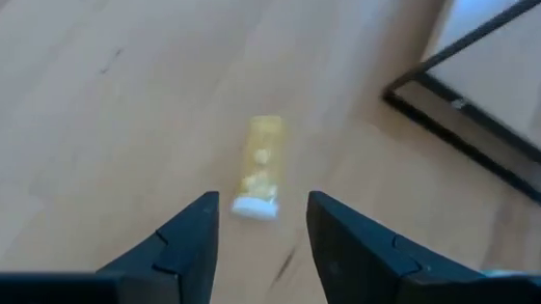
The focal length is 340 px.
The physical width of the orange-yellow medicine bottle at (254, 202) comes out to 1.1 inches.
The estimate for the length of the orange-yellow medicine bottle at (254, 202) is 2.8 inches.
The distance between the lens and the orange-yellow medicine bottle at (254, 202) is 8.3 inches.
